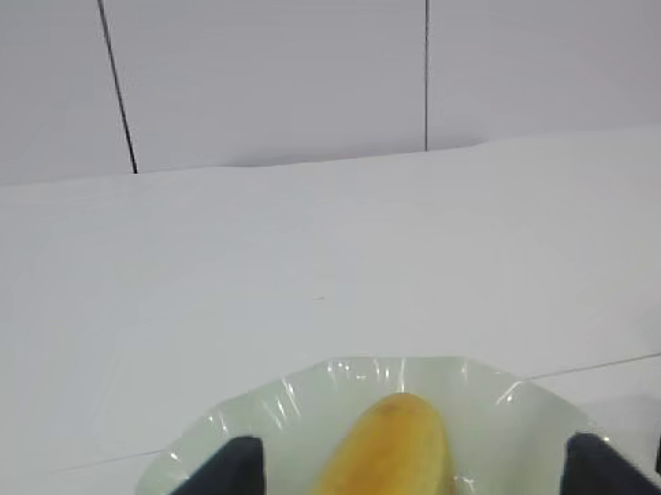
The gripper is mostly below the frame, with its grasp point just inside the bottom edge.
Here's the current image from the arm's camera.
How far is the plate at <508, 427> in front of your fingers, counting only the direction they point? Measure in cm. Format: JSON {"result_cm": 20.0}
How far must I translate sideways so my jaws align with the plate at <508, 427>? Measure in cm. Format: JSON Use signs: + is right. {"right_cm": 5.1}
